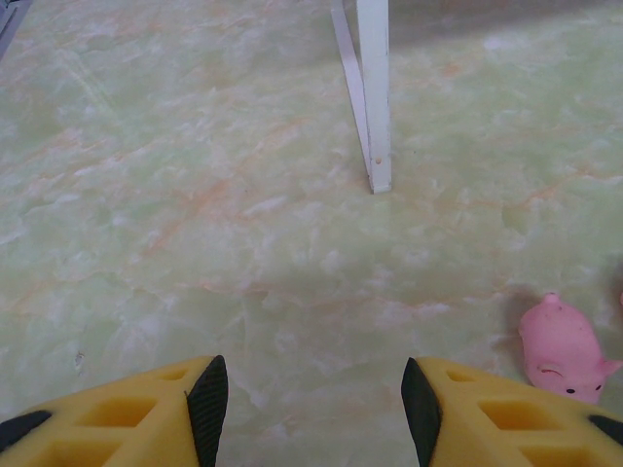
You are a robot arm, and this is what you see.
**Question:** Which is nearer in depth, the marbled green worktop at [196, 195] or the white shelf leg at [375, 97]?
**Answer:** white shelf leg

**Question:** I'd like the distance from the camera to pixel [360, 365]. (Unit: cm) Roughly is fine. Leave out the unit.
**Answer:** 20

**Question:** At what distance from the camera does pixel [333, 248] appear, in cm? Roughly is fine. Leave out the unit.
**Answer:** 23

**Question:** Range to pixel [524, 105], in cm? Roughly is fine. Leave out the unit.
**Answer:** 26

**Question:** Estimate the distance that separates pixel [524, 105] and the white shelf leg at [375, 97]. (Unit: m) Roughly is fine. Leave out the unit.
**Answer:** 0.14

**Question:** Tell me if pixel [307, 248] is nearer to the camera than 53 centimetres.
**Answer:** yes

